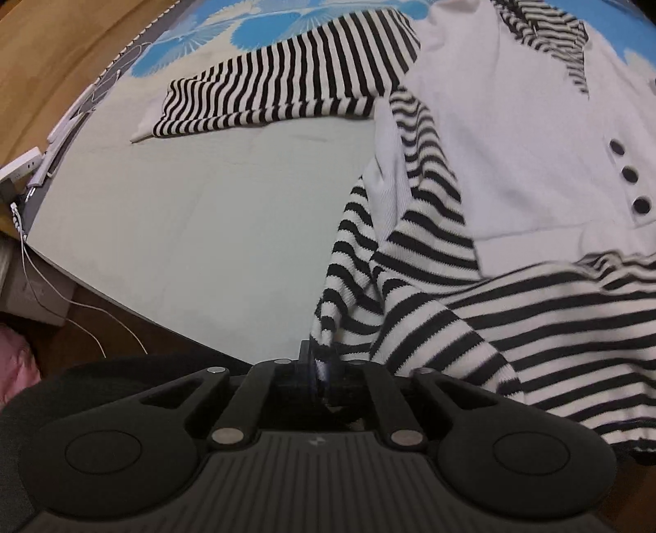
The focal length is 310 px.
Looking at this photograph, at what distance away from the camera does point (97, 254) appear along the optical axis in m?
0.319

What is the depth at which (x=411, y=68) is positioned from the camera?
0.894ft

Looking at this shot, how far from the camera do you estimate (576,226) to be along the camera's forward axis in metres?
0.188

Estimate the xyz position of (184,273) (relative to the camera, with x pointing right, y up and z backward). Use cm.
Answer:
(-13.0, 0.2, -27.1)

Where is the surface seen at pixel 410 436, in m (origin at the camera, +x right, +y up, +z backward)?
(0.020, -0.036, -0.061)

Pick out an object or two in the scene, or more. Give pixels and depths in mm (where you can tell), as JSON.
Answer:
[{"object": "white cable", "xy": [83, 305]}, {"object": "pale bed sheet", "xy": [185, 213], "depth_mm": 295}, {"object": "wooden floor", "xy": [37, 61]}]

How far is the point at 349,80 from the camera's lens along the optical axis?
0.288 meters

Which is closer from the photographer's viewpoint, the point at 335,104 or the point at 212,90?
the point at 335,104

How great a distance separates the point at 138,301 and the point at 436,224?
0.286 meters

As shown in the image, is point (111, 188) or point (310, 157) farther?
point (111, 188)

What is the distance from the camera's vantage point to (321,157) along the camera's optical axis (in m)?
0.275

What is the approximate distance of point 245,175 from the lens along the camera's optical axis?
290 millimetres

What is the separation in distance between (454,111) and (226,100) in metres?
0.270

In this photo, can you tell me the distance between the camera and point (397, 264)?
19.7 centimetres

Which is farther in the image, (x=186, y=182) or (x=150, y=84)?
(x=150, y=84)

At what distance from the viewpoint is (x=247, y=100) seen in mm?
318

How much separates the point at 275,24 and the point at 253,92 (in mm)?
250

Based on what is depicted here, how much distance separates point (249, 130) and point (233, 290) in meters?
0.190
